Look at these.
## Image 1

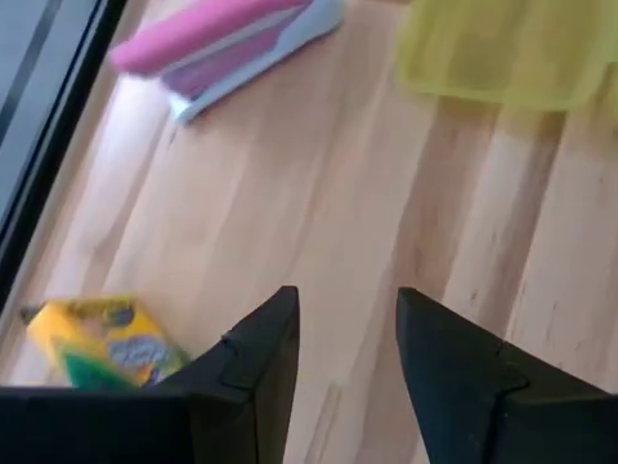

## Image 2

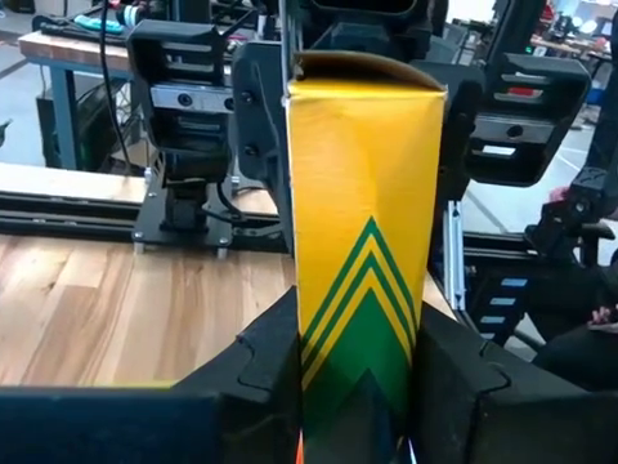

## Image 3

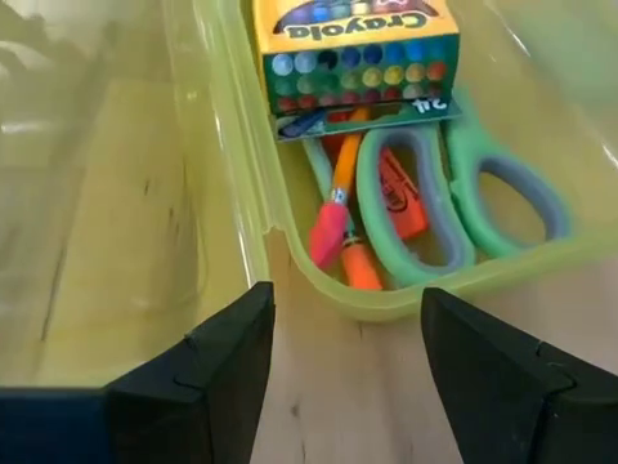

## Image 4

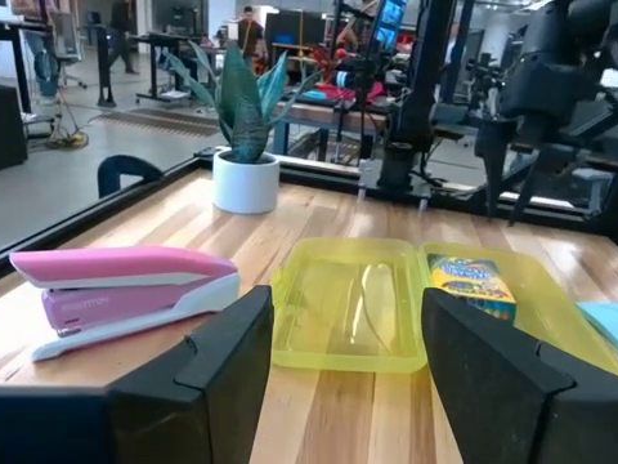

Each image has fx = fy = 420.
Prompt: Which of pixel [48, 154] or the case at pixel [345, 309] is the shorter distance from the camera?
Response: case at pixel [345, 309]

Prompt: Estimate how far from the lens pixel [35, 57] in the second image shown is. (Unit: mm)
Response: 1334

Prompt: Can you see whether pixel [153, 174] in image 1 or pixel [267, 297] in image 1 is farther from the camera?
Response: pixel [153, 174] in image 1

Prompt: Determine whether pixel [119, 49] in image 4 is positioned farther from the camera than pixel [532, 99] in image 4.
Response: yes

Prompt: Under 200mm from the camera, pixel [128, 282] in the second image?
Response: no

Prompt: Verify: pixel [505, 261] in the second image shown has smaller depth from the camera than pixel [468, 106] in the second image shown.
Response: no

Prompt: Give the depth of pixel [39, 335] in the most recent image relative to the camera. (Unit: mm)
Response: 332

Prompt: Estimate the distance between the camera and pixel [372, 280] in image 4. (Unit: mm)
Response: 469

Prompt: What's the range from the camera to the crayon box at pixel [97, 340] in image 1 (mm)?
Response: 280

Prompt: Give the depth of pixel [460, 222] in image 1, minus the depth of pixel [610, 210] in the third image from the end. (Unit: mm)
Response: -336

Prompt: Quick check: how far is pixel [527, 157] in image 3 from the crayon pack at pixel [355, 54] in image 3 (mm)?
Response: 99

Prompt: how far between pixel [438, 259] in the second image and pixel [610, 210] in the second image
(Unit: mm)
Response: 277

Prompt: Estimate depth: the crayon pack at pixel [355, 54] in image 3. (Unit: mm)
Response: 150

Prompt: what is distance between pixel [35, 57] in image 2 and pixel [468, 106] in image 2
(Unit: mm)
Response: 1579

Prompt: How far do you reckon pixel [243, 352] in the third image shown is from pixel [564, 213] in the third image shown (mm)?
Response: 146

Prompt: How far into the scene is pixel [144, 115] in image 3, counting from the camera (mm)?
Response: 174

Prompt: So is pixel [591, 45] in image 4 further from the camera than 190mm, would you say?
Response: yes

